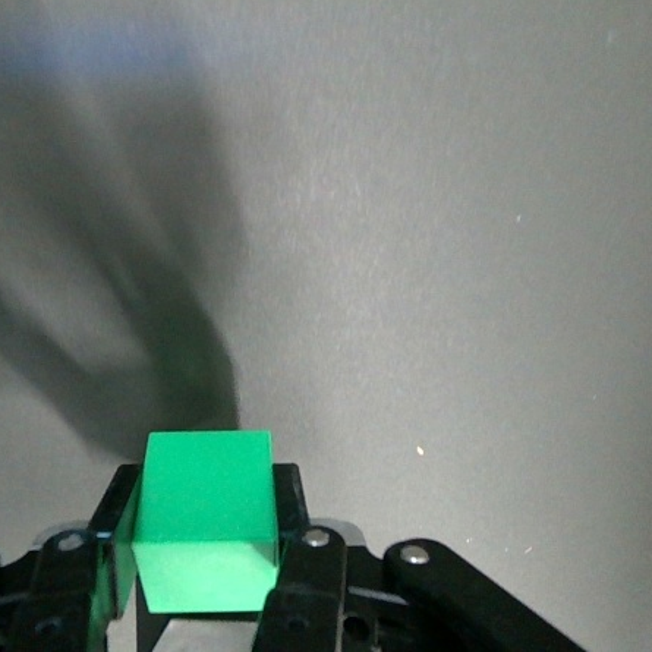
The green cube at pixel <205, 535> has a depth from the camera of 0.129 m.
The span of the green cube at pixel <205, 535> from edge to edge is 0.032 m.
